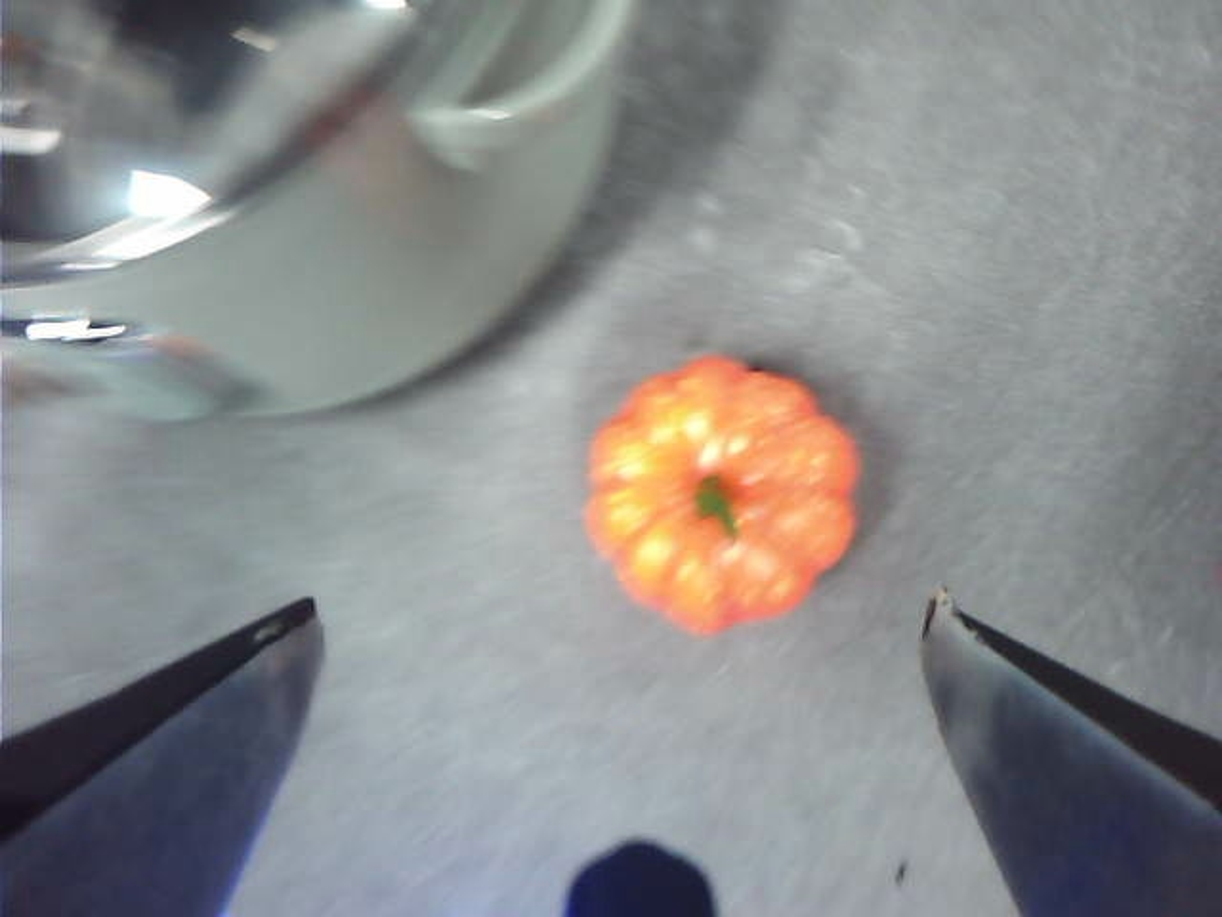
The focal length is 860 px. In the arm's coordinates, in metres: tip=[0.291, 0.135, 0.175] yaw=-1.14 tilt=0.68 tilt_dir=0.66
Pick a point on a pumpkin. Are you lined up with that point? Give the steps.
Pumpkin: pixel (724, 490)
Spot straight below the gripper: (707, 669)
Gap right in the picture ≈ 0.010 m
Gap up in the picture ≈ 0.048 m
Picture right, in the arm's axes = (cos(yaw), sin(yaw)) = (cos(-1.14), sin(-1.14)) = (0.418, -0.909)
Picture up, in the arm's axes = (-sin(yaw), cos(yaw)) = (0.909, 0.418)
Move = gap right × picture right + gap up × picture up = 0.010 × (0.418, -0.909) + 0.048 × (0.909, 0.418) = (0.048, 0.011) m
Goal = tip + move = (0.291, 0.135) + (0.048, 0.011) = (0.339, 0.146) m
Length of the move = √(0.048² + 0.011²) = 0.049 m
Lined up (within 0.02 m)? 0.049 ≥ 0.02, so no
